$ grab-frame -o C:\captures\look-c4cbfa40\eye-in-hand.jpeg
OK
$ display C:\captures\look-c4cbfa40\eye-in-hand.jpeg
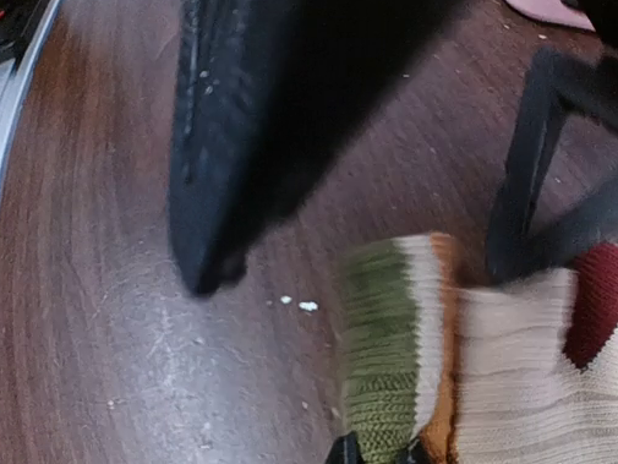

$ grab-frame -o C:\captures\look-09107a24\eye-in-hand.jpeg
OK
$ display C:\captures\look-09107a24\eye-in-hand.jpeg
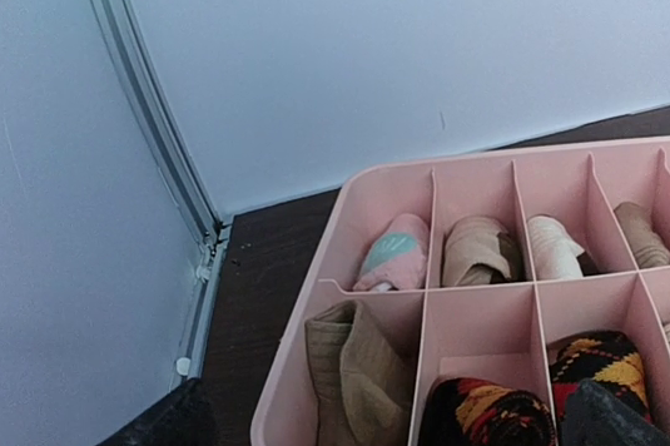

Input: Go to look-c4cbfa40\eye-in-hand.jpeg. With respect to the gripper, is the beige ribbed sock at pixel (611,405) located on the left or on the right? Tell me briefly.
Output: Right, as far as I can tell.
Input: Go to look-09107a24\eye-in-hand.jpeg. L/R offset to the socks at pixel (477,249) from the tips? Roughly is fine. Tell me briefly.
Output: Roughly 6 centimetres right for the socks at pixel (477,249).
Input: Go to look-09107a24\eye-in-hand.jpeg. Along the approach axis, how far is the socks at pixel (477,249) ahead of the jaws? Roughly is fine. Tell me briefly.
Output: Roughly 16 centimetres.
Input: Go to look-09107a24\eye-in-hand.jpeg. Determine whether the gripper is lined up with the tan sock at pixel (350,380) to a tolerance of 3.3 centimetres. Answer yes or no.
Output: No.
